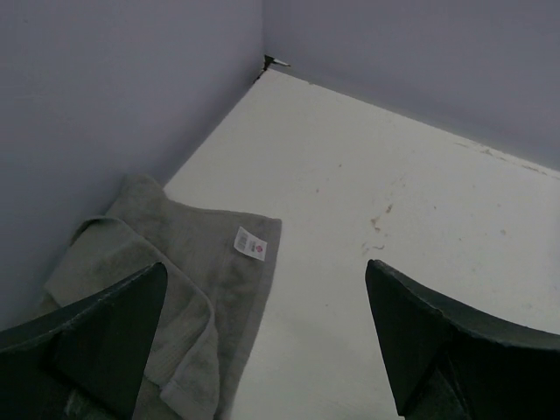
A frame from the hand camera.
Prompt: In this picture, how far from the camera is pixel (413, 108)? Tell me briefly.
Response: Looks like 61.0 cm.

Prompt: Please report the distance between the lens and pixel (126, 363). Tell me briefly.
Response: It's 10.8 cm away.

Prompt: How far does pixel (259, 403) lie from the point of view of this shot? Tell me briefly.
Response: Its depth is about 35.9 cm.

Prompt: Find the depth of pixel (80, 227). Tell me briefly.
Response: It's about 43.1 cm away.

Prompt: Between pixel (335, 311) and pixel (527, 121), which is nearer the lens? Tell me briefly.
Response: Pixel (335, 311), it seems.

